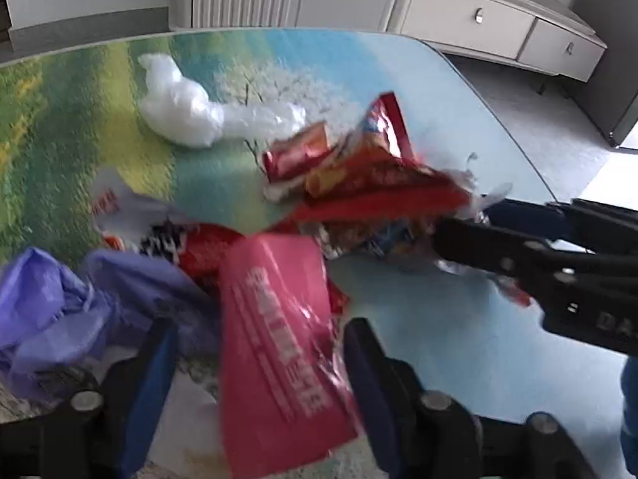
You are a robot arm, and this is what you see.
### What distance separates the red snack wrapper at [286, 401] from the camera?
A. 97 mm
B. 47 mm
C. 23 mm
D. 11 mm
A.

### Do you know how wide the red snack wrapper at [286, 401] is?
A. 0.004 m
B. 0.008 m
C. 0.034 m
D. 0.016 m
C.

